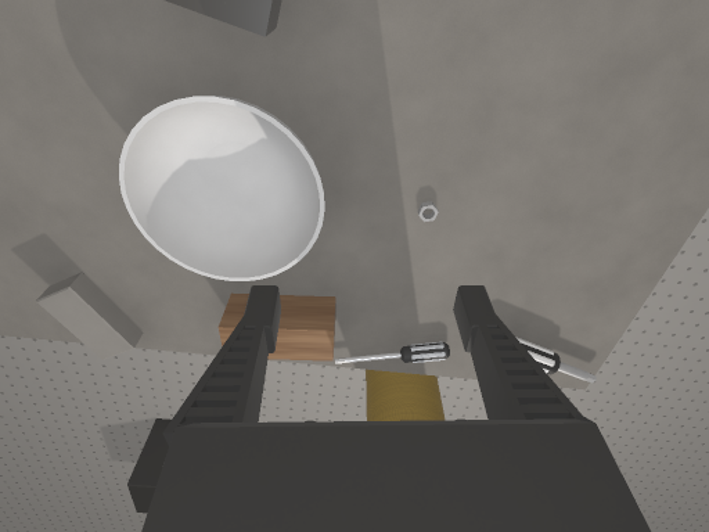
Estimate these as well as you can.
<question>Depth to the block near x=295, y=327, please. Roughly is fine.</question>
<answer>34cm</answer>
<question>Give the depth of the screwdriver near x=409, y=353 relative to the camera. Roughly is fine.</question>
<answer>39cm</answer>
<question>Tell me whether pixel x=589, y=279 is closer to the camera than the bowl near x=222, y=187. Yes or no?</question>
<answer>No</answer>
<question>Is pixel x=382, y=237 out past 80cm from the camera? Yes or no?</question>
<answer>No</answer>
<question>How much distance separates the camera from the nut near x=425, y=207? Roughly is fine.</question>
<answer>31cm</answer>
